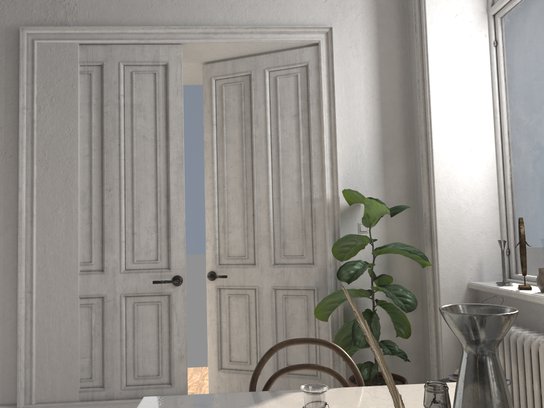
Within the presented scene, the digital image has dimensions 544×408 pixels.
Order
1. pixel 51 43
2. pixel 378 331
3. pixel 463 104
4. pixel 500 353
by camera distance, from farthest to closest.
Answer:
pixel 51 43 → pixel 463 104 → pixel 378 331 → pixel 500 353

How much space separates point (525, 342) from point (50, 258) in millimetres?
3149

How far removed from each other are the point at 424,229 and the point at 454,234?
206mm

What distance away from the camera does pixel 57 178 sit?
3530mm

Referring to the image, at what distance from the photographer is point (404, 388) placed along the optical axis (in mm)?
1551

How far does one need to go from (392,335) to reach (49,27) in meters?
3.50

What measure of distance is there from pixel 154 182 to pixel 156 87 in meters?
0.74

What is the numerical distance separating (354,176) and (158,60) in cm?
177

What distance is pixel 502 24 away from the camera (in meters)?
3.32

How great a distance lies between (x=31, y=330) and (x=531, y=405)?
10.7 ft

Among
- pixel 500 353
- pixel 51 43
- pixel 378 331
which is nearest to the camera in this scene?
pixel 500 353

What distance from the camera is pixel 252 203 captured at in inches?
152

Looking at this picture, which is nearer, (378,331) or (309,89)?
(378,331)

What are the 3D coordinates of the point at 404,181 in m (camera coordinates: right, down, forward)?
(1.04, -0.21, 3.68)

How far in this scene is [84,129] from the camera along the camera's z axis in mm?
3606

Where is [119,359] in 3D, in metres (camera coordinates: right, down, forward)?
(-1.13, 1.12, 3.49)

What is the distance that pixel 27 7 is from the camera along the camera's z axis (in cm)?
360

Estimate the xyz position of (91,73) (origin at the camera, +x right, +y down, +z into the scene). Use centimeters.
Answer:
(-139, -104, 363)

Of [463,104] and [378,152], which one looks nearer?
[463,104]

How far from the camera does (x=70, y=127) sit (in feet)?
11.7

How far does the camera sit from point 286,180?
12.4 ft

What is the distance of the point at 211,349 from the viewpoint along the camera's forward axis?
12.8ft

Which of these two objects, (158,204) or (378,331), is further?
(158,204)
